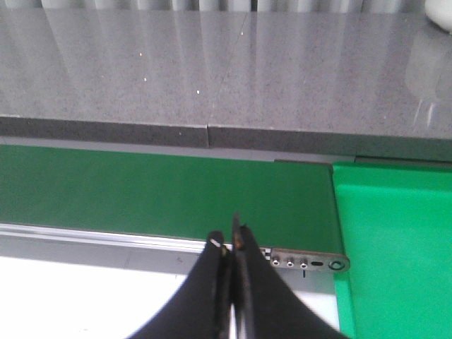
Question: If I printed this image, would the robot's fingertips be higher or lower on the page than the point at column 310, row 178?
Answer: lower

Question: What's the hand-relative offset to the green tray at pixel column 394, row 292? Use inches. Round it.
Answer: 8 to the right, then 8 down, then 9 forward

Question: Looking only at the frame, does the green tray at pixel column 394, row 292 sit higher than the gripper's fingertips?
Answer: no

